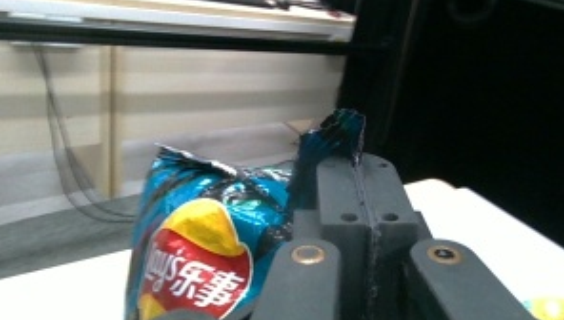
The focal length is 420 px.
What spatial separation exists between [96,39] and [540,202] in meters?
1.388

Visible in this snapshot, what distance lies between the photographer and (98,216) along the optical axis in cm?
148.9

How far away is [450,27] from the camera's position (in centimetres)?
150.9

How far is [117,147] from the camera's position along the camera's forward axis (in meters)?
1.527

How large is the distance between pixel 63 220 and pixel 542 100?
1.630 m

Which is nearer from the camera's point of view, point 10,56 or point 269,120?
point 10,56

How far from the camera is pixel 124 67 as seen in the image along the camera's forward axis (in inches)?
55.23

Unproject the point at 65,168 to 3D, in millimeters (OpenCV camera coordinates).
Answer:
(-725, 30, 1446)

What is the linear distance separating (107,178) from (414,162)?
1.220 meters

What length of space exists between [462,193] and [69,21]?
872 millimetres

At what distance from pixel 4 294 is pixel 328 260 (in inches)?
16.63

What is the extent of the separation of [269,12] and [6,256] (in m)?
1.194

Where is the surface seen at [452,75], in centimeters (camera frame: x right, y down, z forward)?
(65.1, -32.3, 153.1)

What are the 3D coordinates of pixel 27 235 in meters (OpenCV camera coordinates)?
(-0.798, 0.238, 1.356)

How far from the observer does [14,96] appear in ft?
4.052

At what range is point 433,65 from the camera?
157.3cm

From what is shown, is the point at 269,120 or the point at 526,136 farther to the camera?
the point at 269,120

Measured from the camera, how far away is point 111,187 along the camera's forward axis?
62.82 inches

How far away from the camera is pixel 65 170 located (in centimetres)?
144.8

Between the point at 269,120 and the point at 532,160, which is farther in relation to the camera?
the point at 269,120

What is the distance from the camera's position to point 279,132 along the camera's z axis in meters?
2.018
